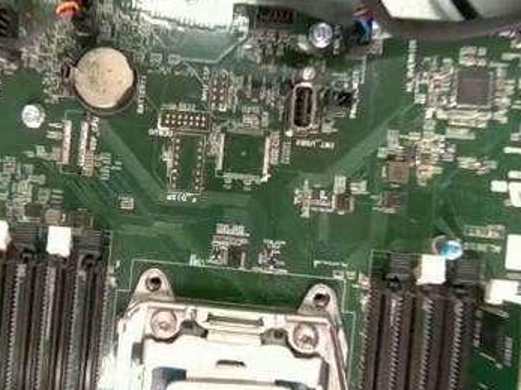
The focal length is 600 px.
the round coin battery at (105, 78), width
Round it.
0.02 meters.

distance camera the cpu cover at (155, 326)
(A) 0.42 meters
(B) 0.09 meters
(C) 0.90 meters
(D) 0.19 meters
D

